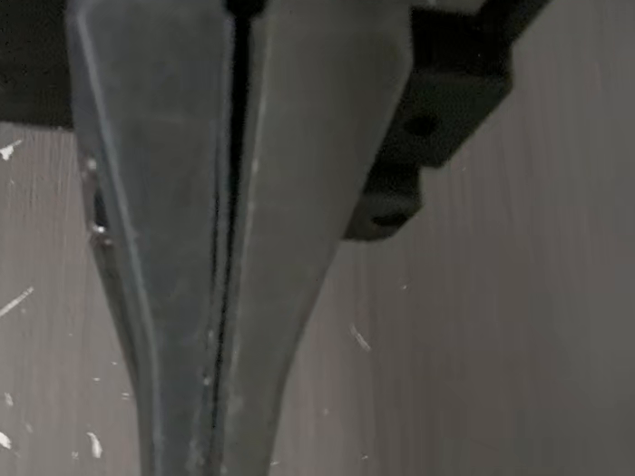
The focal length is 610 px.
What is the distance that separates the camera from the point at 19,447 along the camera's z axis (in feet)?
1.145

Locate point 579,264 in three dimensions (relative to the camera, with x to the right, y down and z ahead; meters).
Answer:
(0.214, 0.027, 0.594)

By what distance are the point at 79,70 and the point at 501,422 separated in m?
0.490

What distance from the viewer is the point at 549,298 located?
22.38 inches

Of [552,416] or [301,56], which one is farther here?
[552,416]

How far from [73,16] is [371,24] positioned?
4.0 cm

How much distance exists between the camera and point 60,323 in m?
0.386

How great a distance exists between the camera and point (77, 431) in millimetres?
368

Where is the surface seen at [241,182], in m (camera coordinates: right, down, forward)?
(-0.011, -0.007, 0.083)

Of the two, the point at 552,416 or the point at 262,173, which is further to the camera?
the point at 552,416

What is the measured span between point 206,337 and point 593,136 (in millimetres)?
633

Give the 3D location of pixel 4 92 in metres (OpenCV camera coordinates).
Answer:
(-0.058, -0.026, 0.107)

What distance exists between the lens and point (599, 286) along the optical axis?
596 millimetres

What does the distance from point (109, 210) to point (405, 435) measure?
16.88 inches

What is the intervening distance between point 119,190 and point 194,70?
0.018 m

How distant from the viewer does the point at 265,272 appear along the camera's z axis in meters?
0.081

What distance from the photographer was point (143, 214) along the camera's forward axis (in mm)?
76

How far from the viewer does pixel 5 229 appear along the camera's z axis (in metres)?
0.389

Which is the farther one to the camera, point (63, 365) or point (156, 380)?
point (63, 365)

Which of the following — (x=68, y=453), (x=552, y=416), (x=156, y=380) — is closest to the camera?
(x=156, y=380)

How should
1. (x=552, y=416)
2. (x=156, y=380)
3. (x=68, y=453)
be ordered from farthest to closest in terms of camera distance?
1. (x=552, y=416)
2. (x=68, y=453)
3. (x=156, y=380)

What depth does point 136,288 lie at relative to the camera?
76mm

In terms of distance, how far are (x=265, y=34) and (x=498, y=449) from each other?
18.71 inches
